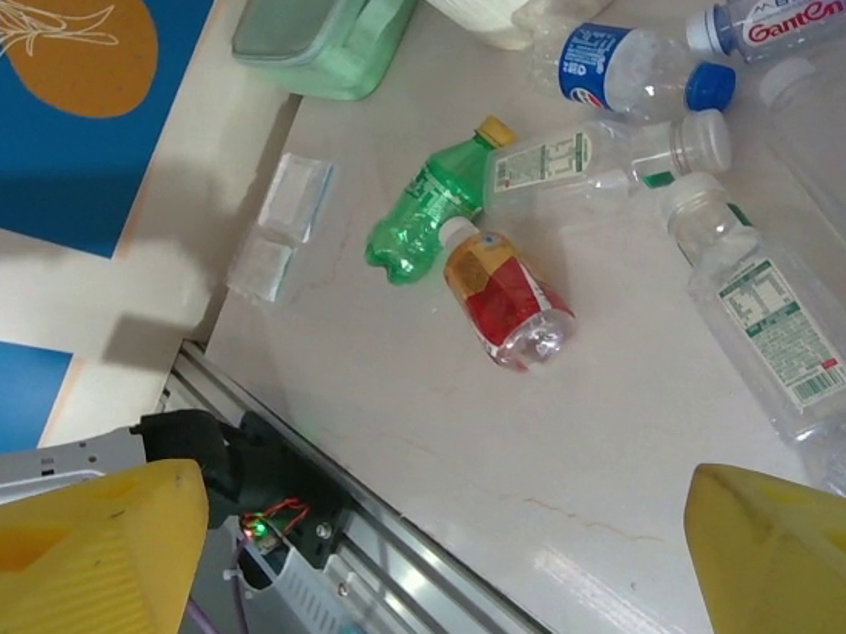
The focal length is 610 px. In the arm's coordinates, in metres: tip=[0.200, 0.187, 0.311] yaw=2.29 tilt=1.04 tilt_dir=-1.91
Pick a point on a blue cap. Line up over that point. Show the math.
Blue cap: pixel (711, 83)
Going straight down, the gripper lands at: (820, 510)
Error right in the picture: about -0.005 m
Error up in the picture: about 0.250 m
Picture right, in the arm's axes = (cos(yaw), sin(yaw)) = (cos(2.29), sin(2.29)) = (-0.659, 0.752)
Picture up, in the arm's axes = (-sin(yaw), cos(yaw)) = (-0.752, -0.659)
Move = error right * picture right + error up * picture up = -0.005 * (-0.659, 0.752) + 0.250 * (-0.752, -0.659) = (-0.185, -0.169) m
Goal = tip + move = (0.200, 0.187) + (-0.185, -0.169) = (0.015, 0.018) m
Length of the move = sqrt((-0.185)^2 + (-0.169)^2) = 0.251 m
Already lined up (within 0.02 m)? 0.251 >= 0.02, so no
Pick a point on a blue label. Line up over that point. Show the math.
Blue label: pixel (588, 51)
Going straight down, the gripper lands at: (820, 510)
Error right in the picture: about -0.072 m
Error up in the picture: about 0.296 m
Picture right, in the arm's axes = (cos(yaw), sin(yaw)) = (cos(2.29), sin(2.29)) = (-0.659, 0.752)
Picture up, in the arm's axes = (-sin(yaw), cos(yaw)) = (-0.752, -0.659)
Move = error right * picture right + error up * picture up = -0.072 * (-0.659, 0.752) + 0.296 * (-0.752, -0.659) = (-0.175, -0.249) m
Goal = tip + move = (0.200, 0.187) + (-0.175, -0.249) = (0.025, -0.062) m
Length of the move = sqrt((-0.175)^2 + (-0.249)^2) = 0.304 m
Already lined up (within 0.02 m)? 0.304 >= 0.02, so no
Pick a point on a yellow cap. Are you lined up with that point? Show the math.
Yellow cap: pixel (493, 129)
Going straight down, the gripper lands at: (820, 510)
Error right in the picture: about -0.165 m
Error up in the picture: about 0.283 m
Picture right, in the arm's axes = (cos(yaw), sin(yaw)) = (cos(2.29), sin(2.29)) = (-0.659, 0.752)
Picture up, in the arm's axes = (-sin(yaw), cos(yaw)) = (-0.752, -0.659)
Move = error right * picture right + error up * picture up = -0.165 * (-0.659, 0.752) + 0.283 * (-0.752, -0.659) = (-0.104, -0.311) m
Goal = tip + move = (0.200, 0.187) + (-0.104, -0.311) = (0.096, -0.124) m
Length of the move = sqrt((-0.104)^2 + (-0.311)^2) = 0.328 m
Lined up (within 0.02 m)? 0.328 >= 0.02, so no
